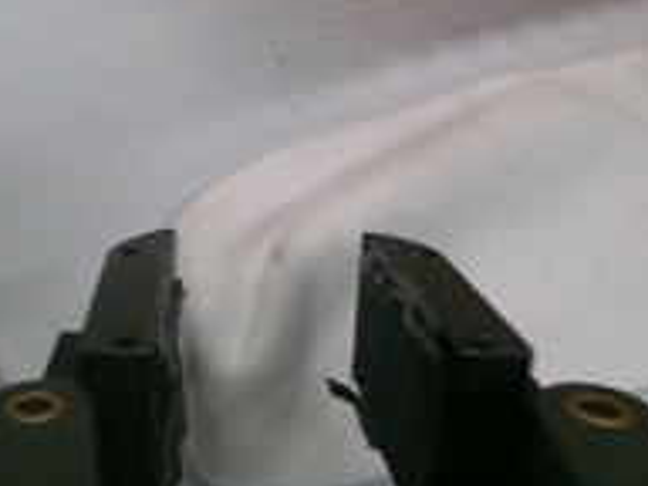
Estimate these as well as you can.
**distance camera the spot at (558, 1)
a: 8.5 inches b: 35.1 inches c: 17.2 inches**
a

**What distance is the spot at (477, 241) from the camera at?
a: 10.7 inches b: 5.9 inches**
b

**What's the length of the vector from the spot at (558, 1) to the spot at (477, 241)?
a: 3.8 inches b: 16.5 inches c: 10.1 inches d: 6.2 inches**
a

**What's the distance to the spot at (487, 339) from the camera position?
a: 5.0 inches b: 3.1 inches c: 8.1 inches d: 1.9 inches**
b

